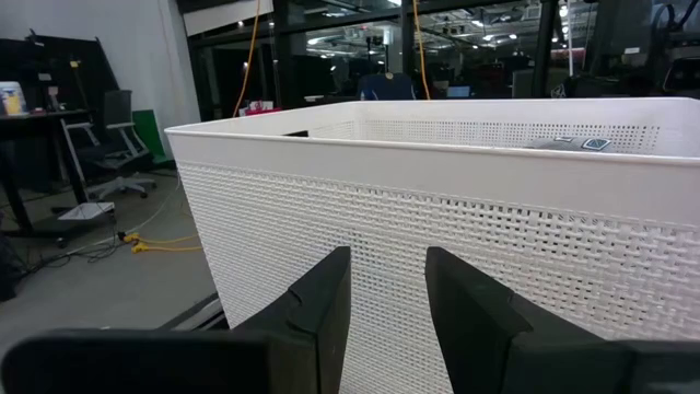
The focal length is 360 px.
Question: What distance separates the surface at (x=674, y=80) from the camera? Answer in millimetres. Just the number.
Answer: 443

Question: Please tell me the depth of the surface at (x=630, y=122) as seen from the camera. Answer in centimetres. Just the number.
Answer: 28.0

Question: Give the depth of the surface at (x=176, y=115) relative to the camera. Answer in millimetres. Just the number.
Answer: 3621

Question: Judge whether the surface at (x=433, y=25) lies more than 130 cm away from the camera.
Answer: Yes.

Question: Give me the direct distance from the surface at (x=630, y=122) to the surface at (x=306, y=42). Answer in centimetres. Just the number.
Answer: 326.8

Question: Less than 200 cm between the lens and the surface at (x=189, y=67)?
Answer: No.

